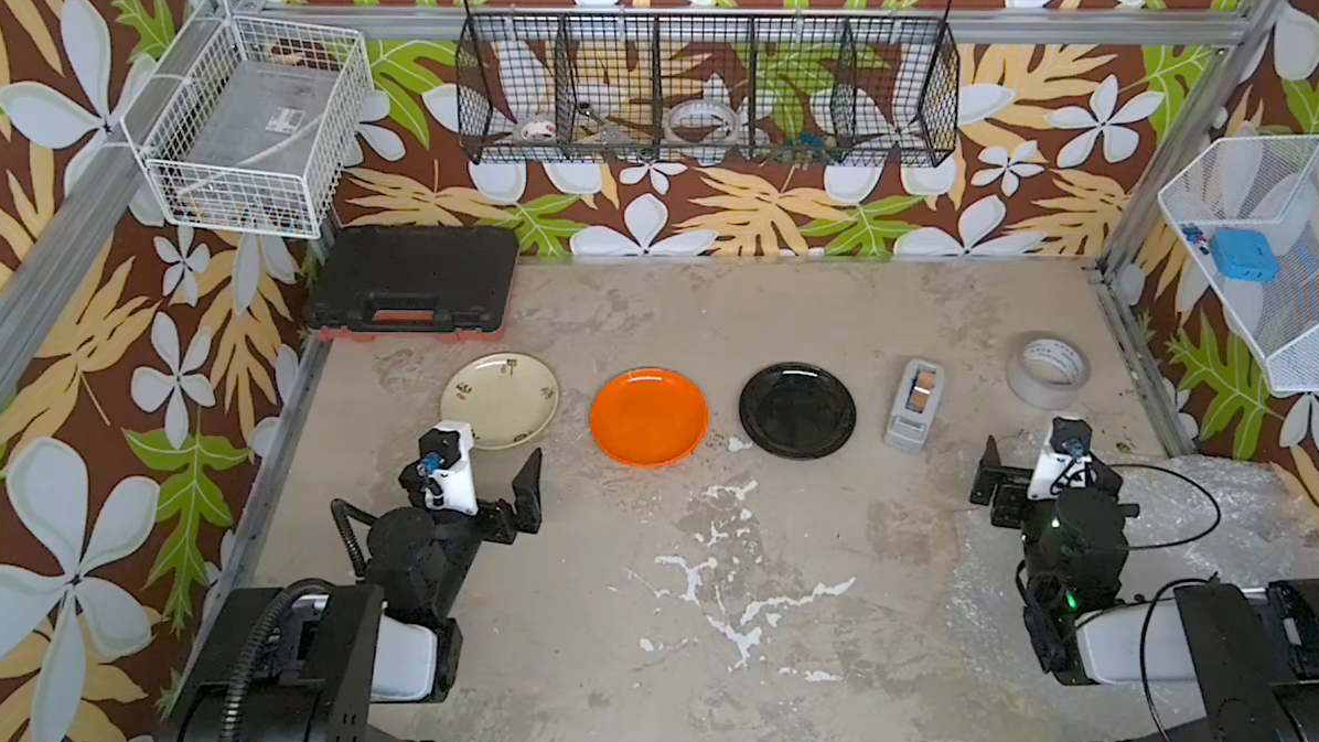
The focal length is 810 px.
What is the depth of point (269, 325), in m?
1.078
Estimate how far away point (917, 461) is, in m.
1.015
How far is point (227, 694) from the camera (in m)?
0.427
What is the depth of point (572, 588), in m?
0.915
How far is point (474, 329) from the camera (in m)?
1.107
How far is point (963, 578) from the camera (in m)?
0.889
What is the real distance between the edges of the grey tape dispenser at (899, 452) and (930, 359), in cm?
12.8
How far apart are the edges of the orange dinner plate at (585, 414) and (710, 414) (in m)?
0.164
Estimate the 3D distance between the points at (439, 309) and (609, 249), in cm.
29.0
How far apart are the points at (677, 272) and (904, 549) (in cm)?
52.2
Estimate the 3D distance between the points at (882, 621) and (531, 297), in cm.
65.6
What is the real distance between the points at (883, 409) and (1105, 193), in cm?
48.7
